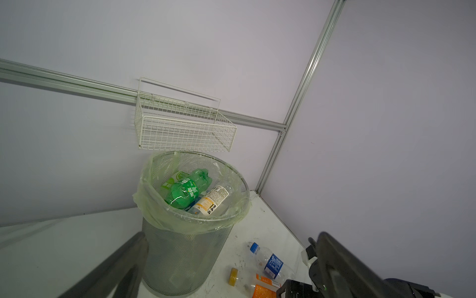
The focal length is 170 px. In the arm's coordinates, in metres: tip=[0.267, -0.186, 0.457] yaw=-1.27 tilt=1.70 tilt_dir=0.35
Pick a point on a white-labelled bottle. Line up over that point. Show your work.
White-labelled bottle: at (210, 200)
Spot straight below the gripper: below the picture
Offset right in the picture ≈ 0.004 m
Offset up in the picture ≈ 0.257 m
Picture right, in the arm's axes = (cos(yaw), sin(yaw)) = (cos(-1.27), sin(-1.27)) = (0.296, -0.955)
Picture up, in the arm's axes = (-sin(yaw), cos(yaw)) = (0.955, 0.296)
Move = offset right · picture right + offset up · picture up = 0.004 · (0.296, -0.955) + 0.257 · (0.955, 0.296) = (0.247, 0.072) m
Target = tip + move = (0.267, -0.186) + (0.247, 0.072) = (0.514, -0.114) m
Distance to move = √(0.247² + 0.072²) = 0.257 m
Lined up already (within 0.02 m)? 0.257 ≥ 0.02, so no
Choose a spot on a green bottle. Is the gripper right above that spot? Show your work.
Green bottle: at (185, 191)
Spot straight below the gripper: below the picture
Offset right in the picture ≈ -0.058 m
Offset up in the picture ≈ 0.271 m
Picture right, in the arm's axes = (cos(yaw), sin(yaw)) = (cos(-1.27), sin(-1.27)) = (0.296, -0.955)
Picture up, in the arm's axes = (-sin(yaw), cos(yaw)) = (0.955, 0.296)
Move = offset right · picture right + offset up · picture up = -0.058 · (0.296, -0.955) + 0.271 · (0.955, 0.296) = (0.242, 0.136) m
Target = tip + move = (0.267, -0.186) + (0.242, 0.136) = (0.509, -0.050) m
Distance to move = √(0.242² + 0.136²) = 0.278 m
Lined up (within 0.02 m)? 0.278 ≥ 0.02, so no
